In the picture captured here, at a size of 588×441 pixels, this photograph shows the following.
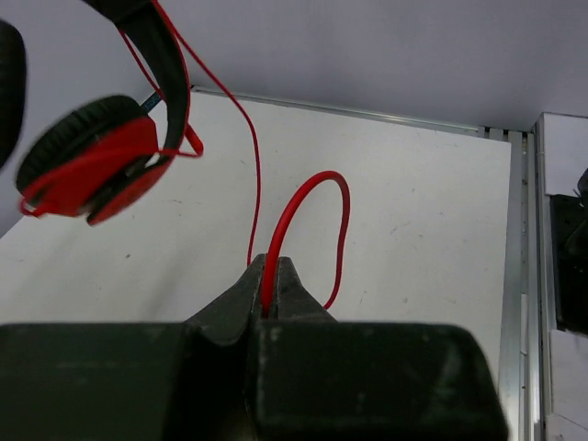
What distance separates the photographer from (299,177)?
574mm

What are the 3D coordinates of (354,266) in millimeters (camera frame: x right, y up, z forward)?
(87, -55, 466)

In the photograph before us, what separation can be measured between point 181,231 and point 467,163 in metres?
0.45

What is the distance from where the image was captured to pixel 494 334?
1.301ft

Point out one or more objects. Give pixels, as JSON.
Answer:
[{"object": "cord", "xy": [293, 204]}]

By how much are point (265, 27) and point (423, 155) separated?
36.8 cm

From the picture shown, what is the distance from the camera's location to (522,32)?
526 mm

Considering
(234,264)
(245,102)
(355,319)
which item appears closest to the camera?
(355,319)

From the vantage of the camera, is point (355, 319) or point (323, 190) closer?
point (355, 319)

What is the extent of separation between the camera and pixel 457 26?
0.55 m

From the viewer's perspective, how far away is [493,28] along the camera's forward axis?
534mm

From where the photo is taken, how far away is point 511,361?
1.243 feet

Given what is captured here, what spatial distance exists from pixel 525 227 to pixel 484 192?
0.241ft

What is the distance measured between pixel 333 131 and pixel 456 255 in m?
0.30

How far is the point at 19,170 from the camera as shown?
0.20 m

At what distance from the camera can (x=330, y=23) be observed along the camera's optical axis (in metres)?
0.61

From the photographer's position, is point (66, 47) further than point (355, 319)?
Yes

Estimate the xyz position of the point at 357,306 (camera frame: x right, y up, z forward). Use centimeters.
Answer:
(8.5, -9.9, 43.3)
